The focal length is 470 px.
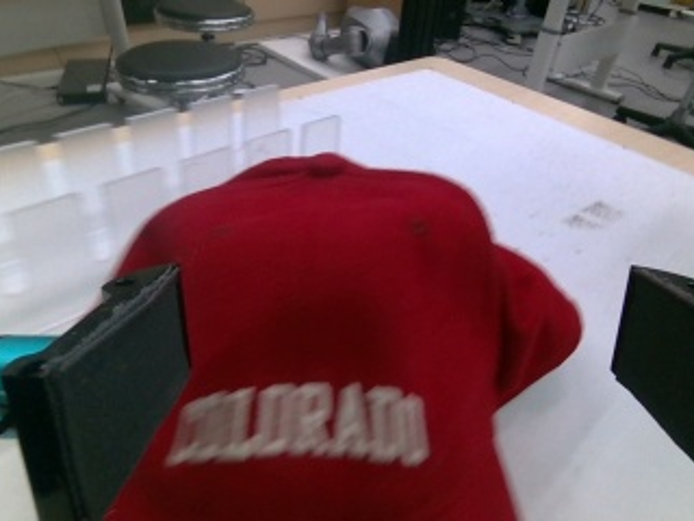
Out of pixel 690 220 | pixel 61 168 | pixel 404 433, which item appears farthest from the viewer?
pixel 690 220

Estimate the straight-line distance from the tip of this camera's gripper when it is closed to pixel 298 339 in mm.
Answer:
41

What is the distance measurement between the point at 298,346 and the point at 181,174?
141 millimetres

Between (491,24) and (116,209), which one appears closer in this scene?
(116,209)

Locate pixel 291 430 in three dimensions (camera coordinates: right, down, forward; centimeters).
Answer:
(-1.6, 4.9, 13.4)

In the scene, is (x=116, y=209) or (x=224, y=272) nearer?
(x=224, y=272)

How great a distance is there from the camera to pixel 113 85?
199.9cm

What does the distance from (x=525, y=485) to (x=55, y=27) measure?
6.368ft

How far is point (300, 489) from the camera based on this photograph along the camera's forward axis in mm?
131

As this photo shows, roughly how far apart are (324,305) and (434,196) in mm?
60

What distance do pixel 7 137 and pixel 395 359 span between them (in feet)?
6.855

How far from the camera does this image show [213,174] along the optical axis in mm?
254

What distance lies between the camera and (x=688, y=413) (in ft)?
0.237

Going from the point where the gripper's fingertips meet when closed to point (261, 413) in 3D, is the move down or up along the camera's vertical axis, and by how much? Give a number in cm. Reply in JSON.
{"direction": "down", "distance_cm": 3.7}

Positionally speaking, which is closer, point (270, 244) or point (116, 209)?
point (270, 244)

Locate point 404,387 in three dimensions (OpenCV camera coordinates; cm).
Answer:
(1.8, 3.9, 14.3)

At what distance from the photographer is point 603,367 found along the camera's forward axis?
0.238 metres

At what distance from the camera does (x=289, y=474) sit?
0.430ft

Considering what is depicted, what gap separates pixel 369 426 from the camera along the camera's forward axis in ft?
0.451

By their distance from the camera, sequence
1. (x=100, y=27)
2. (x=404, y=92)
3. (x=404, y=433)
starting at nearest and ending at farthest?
(x=404, y=433) < (x=404, y=92) < (x=100, y=27)

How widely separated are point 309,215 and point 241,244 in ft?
0.079

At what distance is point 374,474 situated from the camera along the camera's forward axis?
0.135 meters

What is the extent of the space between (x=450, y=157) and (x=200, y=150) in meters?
0.208

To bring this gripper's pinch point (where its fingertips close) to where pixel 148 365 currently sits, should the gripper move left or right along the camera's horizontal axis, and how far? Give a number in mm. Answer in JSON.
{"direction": "left", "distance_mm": 43}

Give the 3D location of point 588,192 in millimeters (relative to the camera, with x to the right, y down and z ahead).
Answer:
(194, -55, 373)

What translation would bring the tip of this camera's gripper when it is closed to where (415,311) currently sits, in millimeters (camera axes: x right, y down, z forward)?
(10, 9, 36)

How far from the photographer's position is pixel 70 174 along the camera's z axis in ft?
0.853
